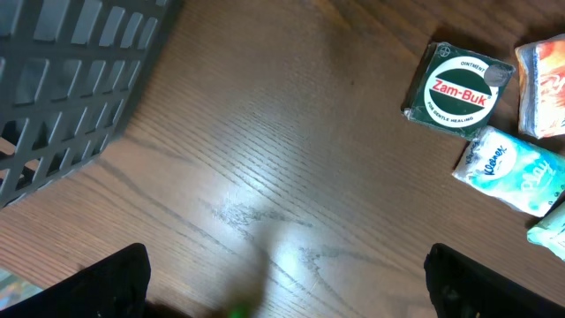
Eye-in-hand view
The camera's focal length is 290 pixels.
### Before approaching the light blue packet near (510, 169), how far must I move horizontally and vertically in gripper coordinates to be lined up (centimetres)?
Aligning the claw with the light blue packet near (510, 169) in the gripper frame takes 18.6 centimetres to the right and 3.7 centimetres down.

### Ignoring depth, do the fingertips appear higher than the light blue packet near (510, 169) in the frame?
No.

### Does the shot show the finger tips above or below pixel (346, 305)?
In the shot, the finger tips are above pixel (346, 305).

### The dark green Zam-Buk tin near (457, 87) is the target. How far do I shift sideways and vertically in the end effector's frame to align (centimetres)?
Aligning the claw with the dark green Zam-Buk tin near (457, 87) in the end effector's frame takes 13.9 centimetres to the right and 2.4 centimetres up.

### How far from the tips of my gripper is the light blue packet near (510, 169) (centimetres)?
The fingertips are 23.3 centimetres from the light blue packet near (510, 169).

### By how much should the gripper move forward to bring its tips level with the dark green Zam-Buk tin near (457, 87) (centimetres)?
15.9 centimetres ahead.

